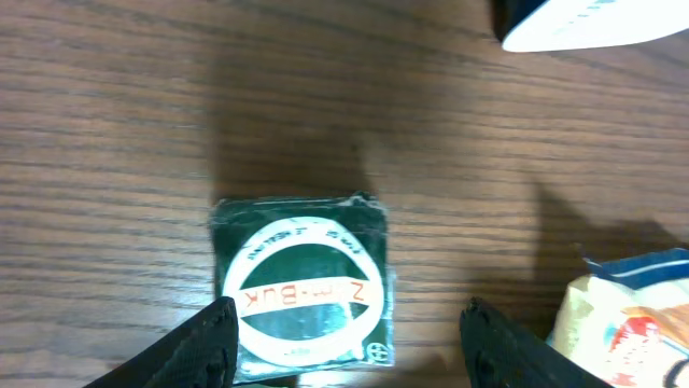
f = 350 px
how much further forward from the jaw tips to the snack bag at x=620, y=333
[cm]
Around 1.8 centimeters
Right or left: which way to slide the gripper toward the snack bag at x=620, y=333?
Right
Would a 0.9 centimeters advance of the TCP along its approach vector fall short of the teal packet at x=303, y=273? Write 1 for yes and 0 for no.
1
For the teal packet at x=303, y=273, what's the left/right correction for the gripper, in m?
0.014 meters to the left
